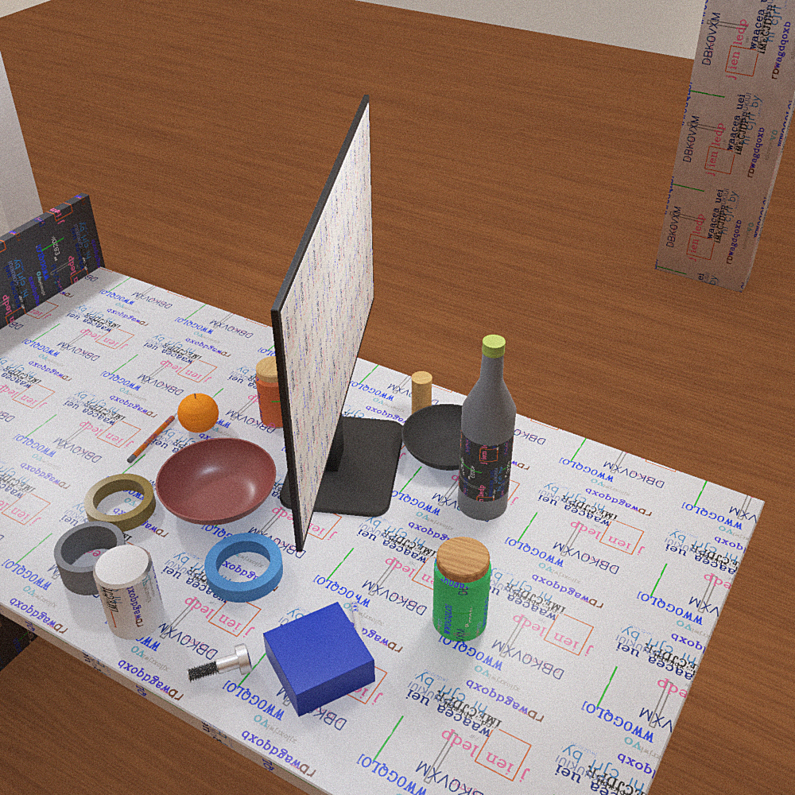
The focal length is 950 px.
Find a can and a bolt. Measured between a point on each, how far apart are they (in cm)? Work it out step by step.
Can: pixel (129, 591), depth ≈ 118.8 cm
Bolt: pixel (223, 665), depth ≈ 118.6 cm
Difference in the image plane ≈ 15.0 cm
Depth difference = 118.8 - 118.6 = 0.2 cm
Total distance = sqrt(difference in the image plane^2 + depth difference^2) = sqrt(15.0^2 + 0.2^2) = 15.0 cm
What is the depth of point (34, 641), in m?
2.183
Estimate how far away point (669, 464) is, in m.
2.639
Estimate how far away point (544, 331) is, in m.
3.149
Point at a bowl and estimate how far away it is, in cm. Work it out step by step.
Position in the image: (215, 480)
Edge pixels: (157, 494), (275, 468)
Size in pixels = sqrt((275 - 157)^2 + (494 - 468)^2) = 121 px
Physical size ≈ 17.9 cm
Depth = focal length * physical size / size in pixels = 950 * 17.9 / 121 = 140.5 cm
